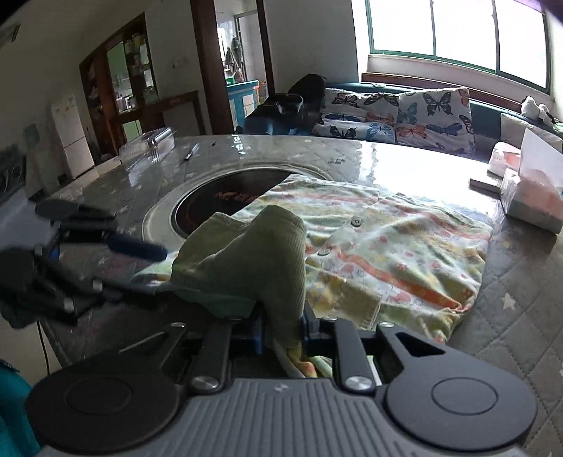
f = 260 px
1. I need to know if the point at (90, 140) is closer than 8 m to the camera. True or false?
true
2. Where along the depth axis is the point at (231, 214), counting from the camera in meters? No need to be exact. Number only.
0.4
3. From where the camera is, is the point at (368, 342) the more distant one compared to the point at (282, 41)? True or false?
false
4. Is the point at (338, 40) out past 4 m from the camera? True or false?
false
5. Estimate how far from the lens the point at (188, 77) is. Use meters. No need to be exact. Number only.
2.4
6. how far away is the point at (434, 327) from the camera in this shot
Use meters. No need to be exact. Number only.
0.2
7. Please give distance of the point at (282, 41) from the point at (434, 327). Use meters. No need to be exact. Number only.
2.4
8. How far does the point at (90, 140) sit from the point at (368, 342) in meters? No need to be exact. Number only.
5.2
